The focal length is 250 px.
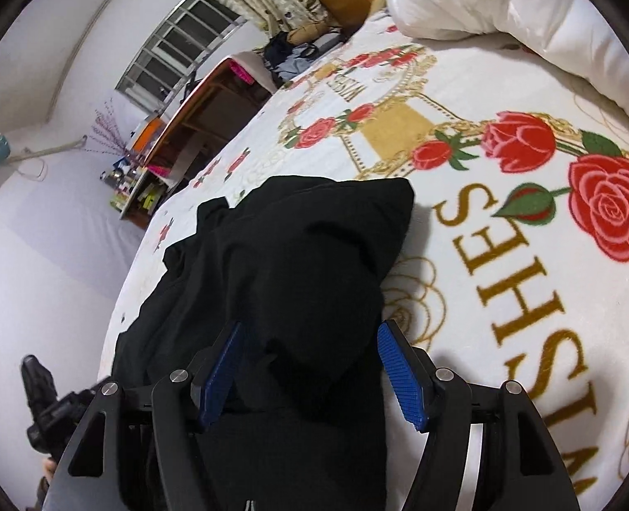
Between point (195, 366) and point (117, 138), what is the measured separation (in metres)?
2.38

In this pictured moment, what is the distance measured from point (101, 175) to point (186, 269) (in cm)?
212.7

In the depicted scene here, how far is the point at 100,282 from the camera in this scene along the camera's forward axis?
130.0 cm

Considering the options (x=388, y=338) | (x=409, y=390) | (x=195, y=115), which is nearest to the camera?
(x=409, y=390)

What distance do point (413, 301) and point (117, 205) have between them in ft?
7.37

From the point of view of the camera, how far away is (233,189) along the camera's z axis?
0.57 meters

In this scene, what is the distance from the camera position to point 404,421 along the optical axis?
13.2cm

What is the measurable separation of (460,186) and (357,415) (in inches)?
7.95

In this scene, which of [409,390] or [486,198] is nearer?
[409,390]

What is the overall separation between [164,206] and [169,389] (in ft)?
4.65

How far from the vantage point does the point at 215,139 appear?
1.52m

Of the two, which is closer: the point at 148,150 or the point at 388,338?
the point at 388,338

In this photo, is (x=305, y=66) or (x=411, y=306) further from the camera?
(x=305, y=66)

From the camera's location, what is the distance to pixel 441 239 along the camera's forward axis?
0.19 metres

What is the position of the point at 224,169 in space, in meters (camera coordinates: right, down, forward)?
(-0.296, -0.288, 0.775)

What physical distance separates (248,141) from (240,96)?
792mm

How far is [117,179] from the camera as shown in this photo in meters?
1.65

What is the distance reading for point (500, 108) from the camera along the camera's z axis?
7.57 inches

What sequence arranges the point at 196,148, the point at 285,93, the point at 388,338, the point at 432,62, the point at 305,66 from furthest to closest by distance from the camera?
the point at 196,148 → the point at 305,66 → the point at 285,93 → the point at 432,62 → the point at 388,338

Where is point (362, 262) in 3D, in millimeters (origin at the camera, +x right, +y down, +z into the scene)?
(32, 5, 168)

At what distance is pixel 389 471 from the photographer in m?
0.12

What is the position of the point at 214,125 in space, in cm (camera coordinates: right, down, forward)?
(-66.3, -87.1, 144.2)

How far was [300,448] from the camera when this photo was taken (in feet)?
0.43
